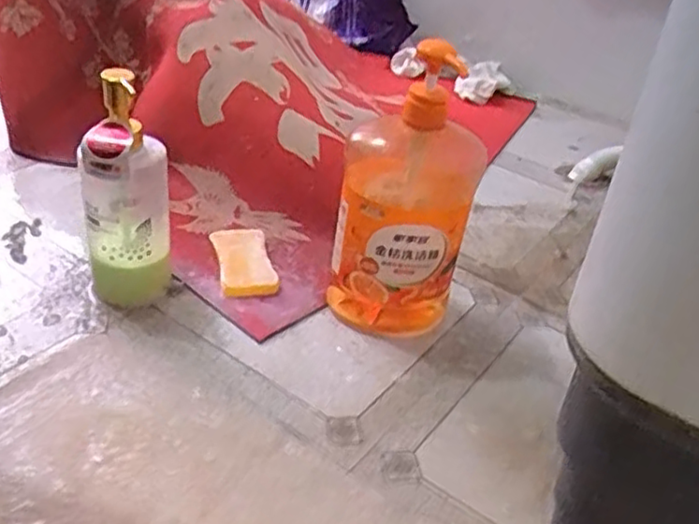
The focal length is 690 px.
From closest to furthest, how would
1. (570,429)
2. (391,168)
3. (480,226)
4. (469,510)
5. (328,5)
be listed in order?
(570,429) < (469,510) < (391,168) < (480,226) < (328,5)

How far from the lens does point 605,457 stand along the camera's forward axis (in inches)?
16.12

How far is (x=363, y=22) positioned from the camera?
1302 mm

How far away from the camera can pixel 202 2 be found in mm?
900

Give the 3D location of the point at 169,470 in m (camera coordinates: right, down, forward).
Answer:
(-0.131, 0.152, 0.505)

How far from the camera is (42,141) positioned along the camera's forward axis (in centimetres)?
88.4

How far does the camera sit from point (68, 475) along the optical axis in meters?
0.49

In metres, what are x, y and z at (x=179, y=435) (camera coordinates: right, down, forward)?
(-0.131, 0.134, 0.532)

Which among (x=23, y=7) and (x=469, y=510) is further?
(x=23, y=7)

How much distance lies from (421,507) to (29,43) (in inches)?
30.00

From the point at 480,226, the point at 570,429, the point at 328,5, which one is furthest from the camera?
the point at 328,5

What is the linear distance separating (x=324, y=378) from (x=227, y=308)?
126mm

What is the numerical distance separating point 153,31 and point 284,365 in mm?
513

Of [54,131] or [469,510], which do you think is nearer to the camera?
[469,510]

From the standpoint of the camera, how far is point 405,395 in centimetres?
59.3

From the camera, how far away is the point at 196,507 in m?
0.48

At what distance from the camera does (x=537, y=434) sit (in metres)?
0.57

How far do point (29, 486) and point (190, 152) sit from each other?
45.7cm

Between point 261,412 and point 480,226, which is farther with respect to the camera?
point 480,226

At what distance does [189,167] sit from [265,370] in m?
0.33

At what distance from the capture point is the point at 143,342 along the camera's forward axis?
0.61 meters

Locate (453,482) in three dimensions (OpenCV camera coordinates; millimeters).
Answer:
(79, 167, 525)

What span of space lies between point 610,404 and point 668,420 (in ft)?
0.11
